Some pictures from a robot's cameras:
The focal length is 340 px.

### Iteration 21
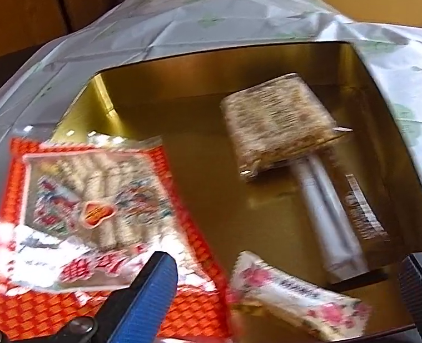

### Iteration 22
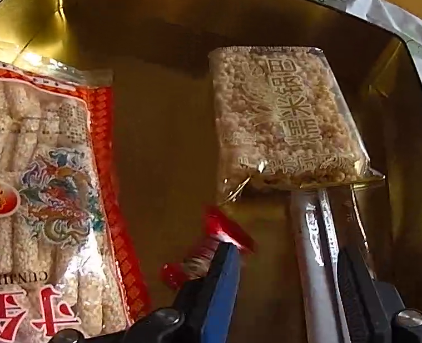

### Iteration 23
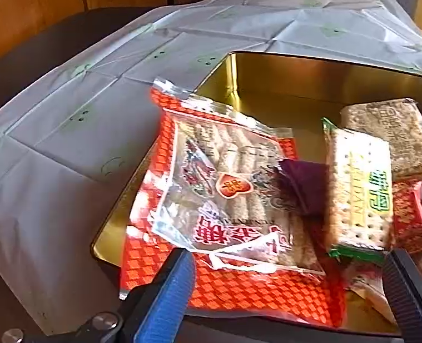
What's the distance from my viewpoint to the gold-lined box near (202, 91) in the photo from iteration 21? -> ~36.1 cm
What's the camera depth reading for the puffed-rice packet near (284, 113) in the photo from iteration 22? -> ~17.4 cm
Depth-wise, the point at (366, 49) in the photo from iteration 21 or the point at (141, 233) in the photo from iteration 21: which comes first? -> the point at (141, 233) in the photo from iteration 21
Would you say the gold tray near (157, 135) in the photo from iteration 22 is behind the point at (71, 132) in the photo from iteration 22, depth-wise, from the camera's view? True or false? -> true
